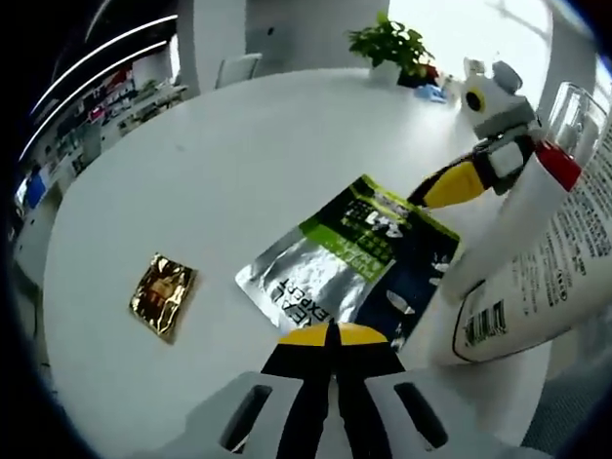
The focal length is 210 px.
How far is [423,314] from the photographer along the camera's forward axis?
0.118 meters

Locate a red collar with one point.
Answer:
[558, 165]

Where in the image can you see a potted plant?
[390, 39]

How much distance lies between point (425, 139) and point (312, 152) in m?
0.215

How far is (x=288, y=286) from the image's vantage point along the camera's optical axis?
0.139 metres

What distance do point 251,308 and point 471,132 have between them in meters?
0.652

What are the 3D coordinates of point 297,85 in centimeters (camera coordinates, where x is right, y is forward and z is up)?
(-4.3, 59.5, 50.4)

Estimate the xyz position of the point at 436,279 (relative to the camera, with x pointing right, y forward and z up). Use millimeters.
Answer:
(101, 134, -38)

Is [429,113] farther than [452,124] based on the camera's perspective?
Yes

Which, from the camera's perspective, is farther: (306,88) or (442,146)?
(306,88)

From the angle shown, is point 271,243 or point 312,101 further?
point 312,101

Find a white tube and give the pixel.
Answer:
(539, 278)

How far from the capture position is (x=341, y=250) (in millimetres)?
155

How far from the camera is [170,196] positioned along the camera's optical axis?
0.702 feet

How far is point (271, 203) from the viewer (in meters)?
0.194

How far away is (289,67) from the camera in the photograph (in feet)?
7.002

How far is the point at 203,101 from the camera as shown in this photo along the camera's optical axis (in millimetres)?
560

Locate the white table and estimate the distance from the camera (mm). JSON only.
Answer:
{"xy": [236, 161], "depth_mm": 250}

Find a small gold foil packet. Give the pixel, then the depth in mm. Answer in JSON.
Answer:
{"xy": [163, 285], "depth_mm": 139}

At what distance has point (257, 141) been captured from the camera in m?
0.284

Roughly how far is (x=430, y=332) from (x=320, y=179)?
0.177 m

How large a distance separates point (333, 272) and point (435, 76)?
1.463 metres
